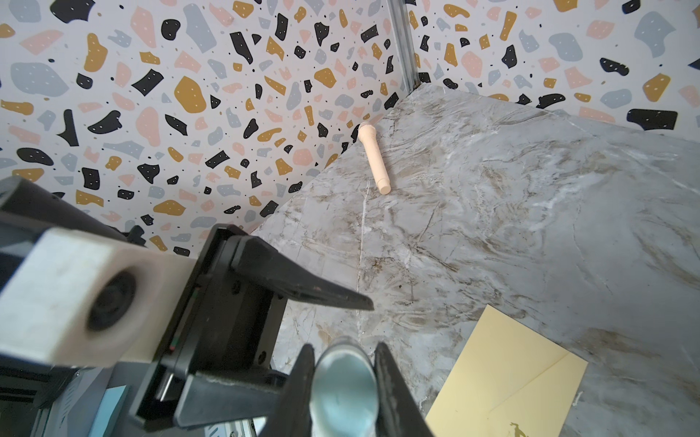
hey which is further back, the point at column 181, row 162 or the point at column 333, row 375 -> the point at column 181, row 162
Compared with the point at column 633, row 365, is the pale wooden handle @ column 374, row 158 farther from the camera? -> yes
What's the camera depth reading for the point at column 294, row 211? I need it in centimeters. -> 64.5 cm
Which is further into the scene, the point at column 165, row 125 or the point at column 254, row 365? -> the point at column 165, row 125
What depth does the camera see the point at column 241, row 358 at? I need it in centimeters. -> 15.5 cm
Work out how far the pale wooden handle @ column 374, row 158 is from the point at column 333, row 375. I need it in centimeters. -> 54.1 cm
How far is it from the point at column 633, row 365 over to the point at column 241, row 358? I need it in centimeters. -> 39.9 cm
